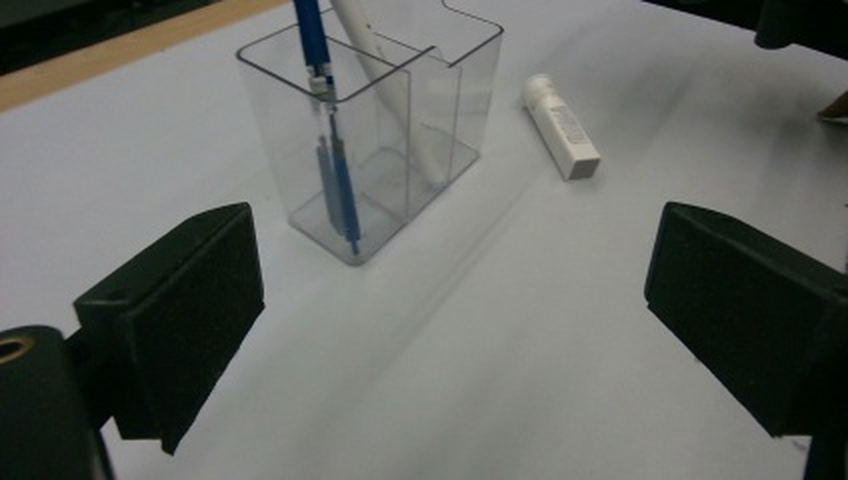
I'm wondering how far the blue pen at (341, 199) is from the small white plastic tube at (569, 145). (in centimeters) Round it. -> 16
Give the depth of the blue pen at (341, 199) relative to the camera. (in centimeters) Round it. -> 20
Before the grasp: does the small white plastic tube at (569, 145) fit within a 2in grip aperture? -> Yes.
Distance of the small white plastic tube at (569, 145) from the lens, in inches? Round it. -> 11
